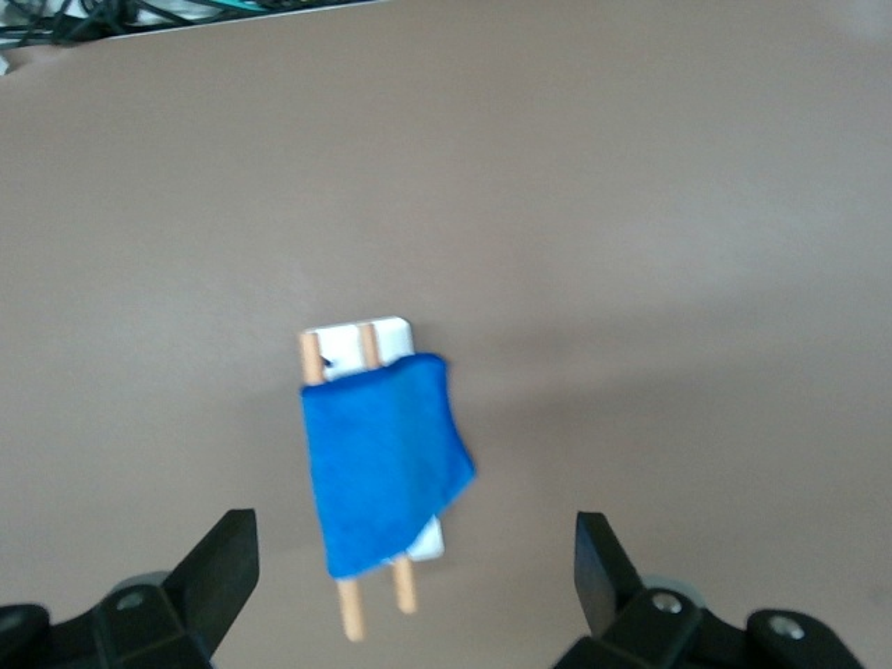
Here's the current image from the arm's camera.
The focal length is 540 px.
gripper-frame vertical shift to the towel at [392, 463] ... Down: 60mm
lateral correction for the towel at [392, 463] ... Left
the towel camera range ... 435mm
